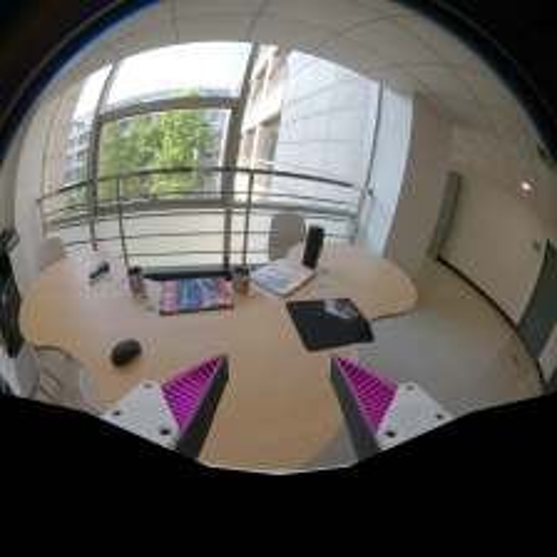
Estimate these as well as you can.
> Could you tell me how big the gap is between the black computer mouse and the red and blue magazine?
16.7 cm
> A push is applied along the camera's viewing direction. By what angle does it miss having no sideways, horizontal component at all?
59°
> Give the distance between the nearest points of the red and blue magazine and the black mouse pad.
20.2 cm
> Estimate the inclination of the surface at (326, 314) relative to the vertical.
90°
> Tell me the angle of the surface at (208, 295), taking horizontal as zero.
1°
